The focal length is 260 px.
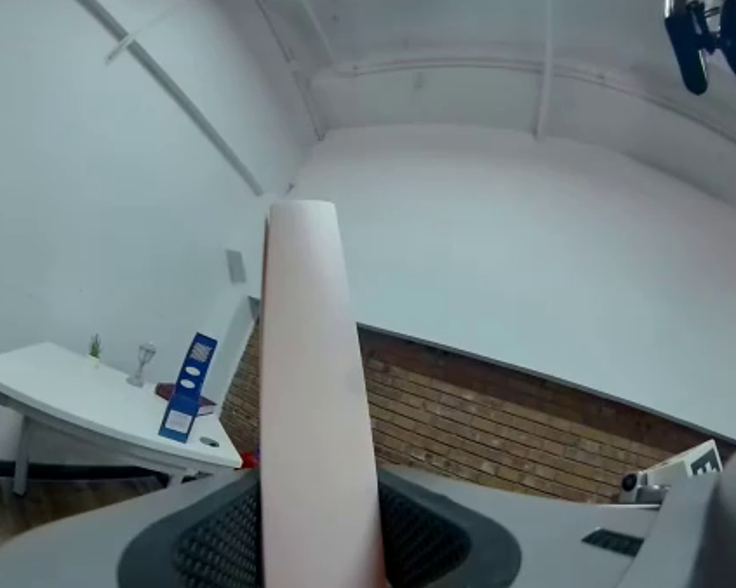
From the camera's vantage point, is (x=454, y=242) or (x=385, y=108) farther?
(x=385, y=108)

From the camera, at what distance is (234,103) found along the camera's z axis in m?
1.34

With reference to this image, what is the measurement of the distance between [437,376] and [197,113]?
6.226ft

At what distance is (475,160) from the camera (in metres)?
1.68

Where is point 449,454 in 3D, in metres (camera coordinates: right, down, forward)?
(0.407, 0.721, 1.075)

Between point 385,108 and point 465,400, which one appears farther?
point 385,108

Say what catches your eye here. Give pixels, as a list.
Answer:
- folder (188, 390)

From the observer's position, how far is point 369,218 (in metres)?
1.65

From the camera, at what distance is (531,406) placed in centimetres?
110.1

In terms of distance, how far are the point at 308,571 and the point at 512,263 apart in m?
1.49

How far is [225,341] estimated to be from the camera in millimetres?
1459

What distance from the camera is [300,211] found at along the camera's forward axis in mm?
161

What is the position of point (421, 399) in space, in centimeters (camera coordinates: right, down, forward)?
(27.7, 50.4, 122.7)

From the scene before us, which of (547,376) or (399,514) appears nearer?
(399,514)

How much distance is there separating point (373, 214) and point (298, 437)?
5.464 ft

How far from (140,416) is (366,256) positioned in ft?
4.32

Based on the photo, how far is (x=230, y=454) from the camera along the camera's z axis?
23.52 inches

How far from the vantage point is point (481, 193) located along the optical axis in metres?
1.55
